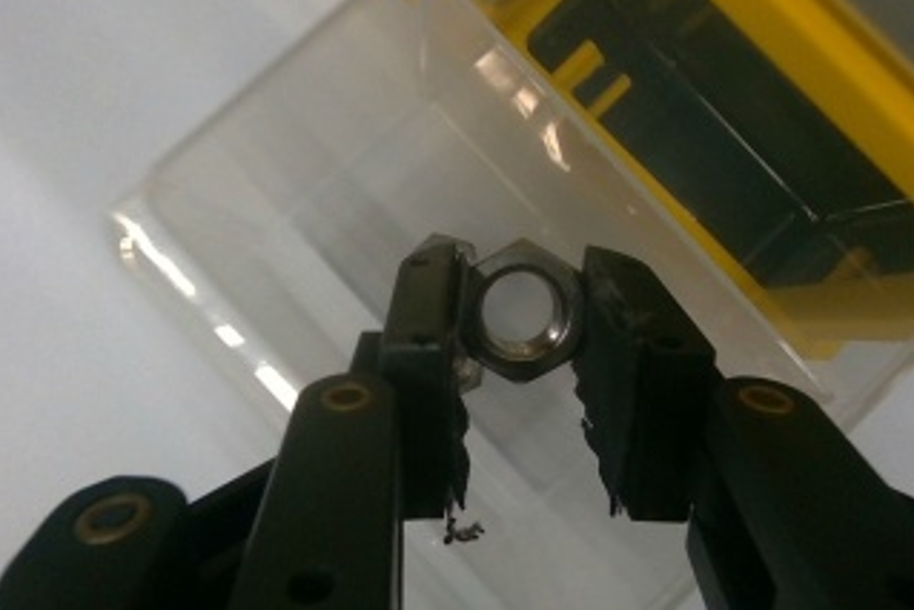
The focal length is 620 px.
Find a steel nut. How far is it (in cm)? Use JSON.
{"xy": [528, 359], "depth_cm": 8.8}
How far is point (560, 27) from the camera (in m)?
0.200
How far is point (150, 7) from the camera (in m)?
0.213
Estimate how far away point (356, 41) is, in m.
0.120
